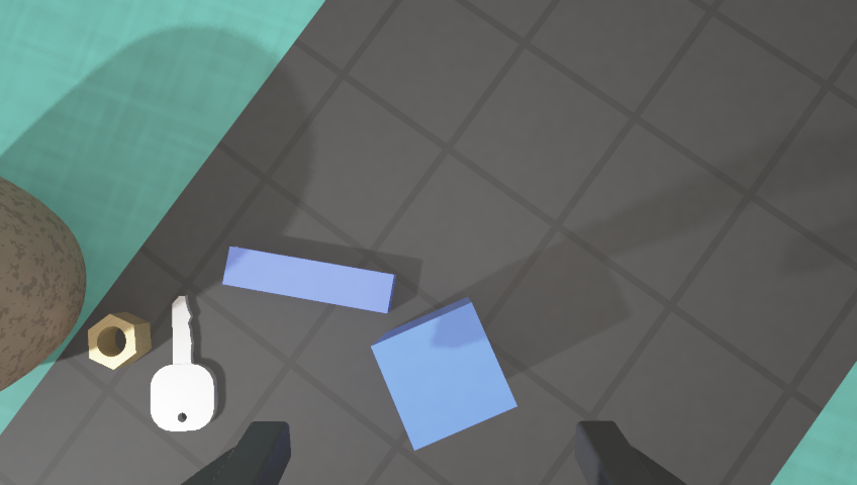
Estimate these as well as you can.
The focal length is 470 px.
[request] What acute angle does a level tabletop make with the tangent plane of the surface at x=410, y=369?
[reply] around 0 deg
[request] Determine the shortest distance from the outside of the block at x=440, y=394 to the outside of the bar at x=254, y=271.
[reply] around 0.7 centimeters
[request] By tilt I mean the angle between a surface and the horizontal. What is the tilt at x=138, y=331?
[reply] around 88 deg
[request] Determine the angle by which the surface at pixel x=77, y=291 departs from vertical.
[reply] around 23 deg
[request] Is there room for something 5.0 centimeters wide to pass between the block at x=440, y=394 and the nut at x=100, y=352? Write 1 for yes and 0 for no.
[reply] 1
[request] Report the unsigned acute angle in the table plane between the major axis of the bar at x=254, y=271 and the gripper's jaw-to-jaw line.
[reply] around 10 deg
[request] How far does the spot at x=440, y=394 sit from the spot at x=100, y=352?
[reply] around 14.0 centimeters
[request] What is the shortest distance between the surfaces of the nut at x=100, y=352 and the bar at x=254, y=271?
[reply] around 3.9 centimeters
